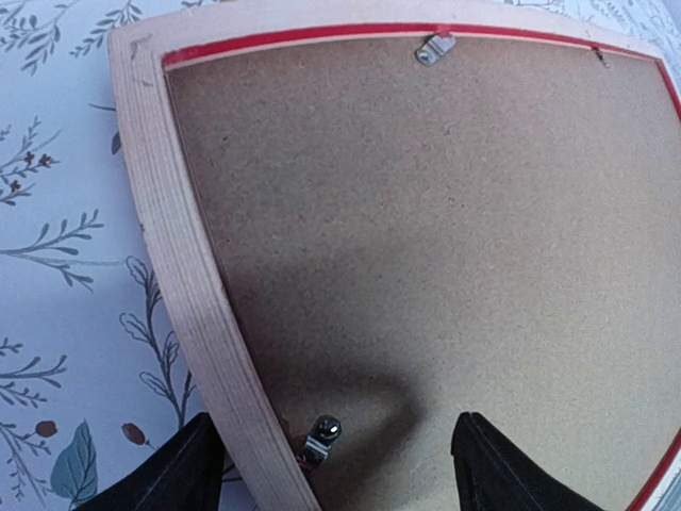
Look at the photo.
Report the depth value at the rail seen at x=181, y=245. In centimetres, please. 8.2cm
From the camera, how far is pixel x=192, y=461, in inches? 2.8in
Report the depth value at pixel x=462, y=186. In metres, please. 0.124m
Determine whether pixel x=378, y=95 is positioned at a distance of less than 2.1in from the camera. no
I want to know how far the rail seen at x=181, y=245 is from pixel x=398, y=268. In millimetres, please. 65mm
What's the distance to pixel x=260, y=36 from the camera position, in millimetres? 100mm
